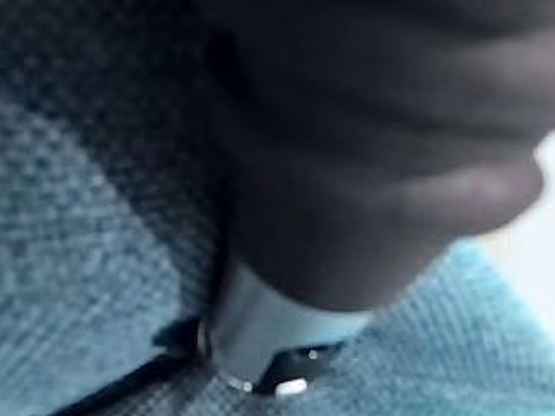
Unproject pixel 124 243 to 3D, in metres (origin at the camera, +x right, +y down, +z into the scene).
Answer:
(-0.021, 0.005, 0.070)

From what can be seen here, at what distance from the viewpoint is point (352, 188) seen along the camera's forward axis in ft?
0.203

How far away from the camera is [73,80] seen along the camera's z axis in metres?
0.064

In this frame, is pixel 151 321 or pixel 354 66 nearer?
pixel 354 66

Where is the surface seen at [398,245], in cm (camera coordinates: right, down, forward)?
(1.5, 0.5, 6.8)

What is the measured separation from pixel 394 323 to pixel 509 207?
0.127 ft

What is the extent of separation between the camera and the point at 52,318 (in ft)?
0.215

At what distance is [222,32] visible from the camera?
0.218 ft

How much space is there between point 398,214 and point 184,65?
1.35 inches

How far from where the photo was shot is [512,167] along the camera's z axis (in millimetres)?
64

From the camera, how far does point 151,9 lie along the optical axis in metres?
0.068

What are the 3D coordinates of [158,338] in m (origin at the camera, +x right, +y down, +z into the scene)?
(-0.018, 0.020, 0.079)

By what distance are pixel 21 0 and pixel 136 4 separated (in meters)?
0.014

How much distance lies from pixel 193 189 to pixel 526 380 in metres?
0.067

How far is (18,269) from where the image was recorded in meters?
0.062

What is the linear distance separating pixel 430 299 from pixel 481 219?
34 millimetres

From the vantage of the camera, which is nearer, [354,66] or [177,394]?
[354,66]

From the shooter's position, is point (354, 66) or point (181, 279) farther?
point (181, 279)

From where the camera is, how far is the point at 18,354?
0.064 meters

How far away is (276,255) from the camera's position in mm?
72

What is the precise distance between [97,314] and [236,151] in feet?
0.097
